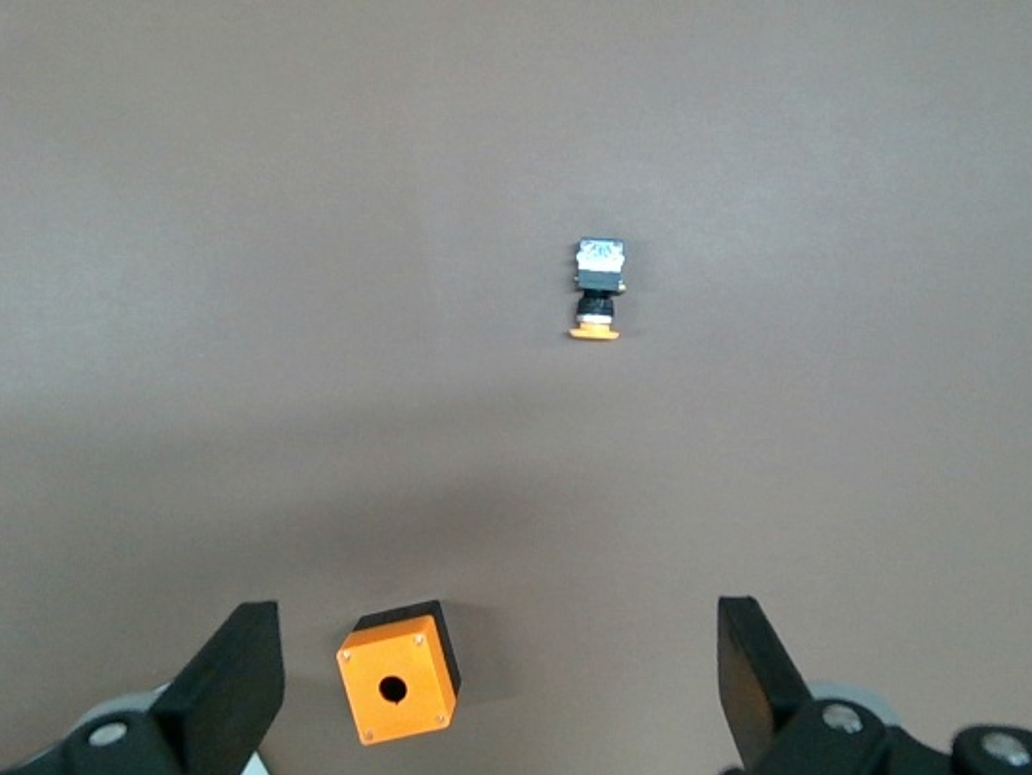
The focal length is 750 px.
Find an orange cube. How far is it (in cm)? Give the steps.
Position in the image: (396, 672)
Edge pixels: (385, 619), (412, 735)
Size in pixels = √((412 - 385)² + (735 - 619)²) = 119 px
True size ≈ 8.9 cm
Distance from the camera = focal length × true size / size in pixels = 750 × 8.9 / 119 = 56.1 cm
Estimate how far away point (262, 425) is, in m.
0.620
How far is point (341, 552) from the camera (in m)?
0.625
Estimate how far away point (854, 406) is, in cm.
59.7
